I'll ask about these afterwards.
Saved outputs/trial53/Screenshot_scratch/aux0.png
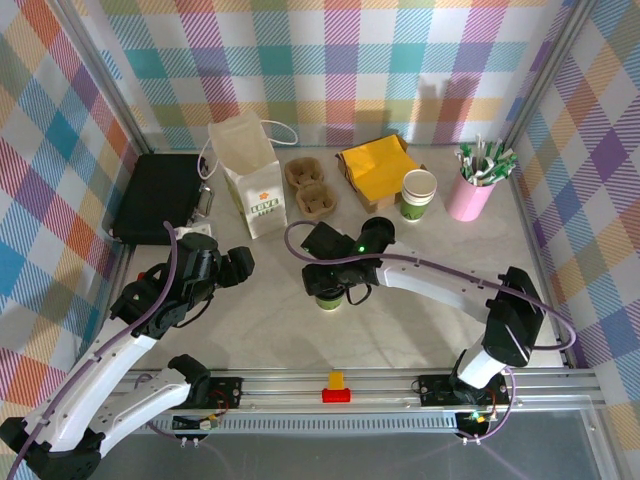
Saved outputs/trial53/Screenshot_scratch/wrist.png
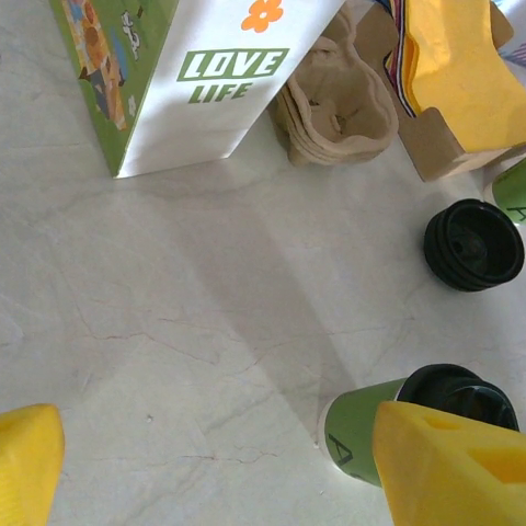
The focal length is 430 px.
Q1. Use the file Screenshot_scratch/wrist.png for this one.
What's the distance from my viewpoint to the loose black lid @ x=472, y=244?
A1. 43.4 centimetres

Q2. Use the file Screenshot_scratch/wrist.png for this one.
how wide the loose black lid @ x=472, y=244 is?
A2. 9.6 centimetres

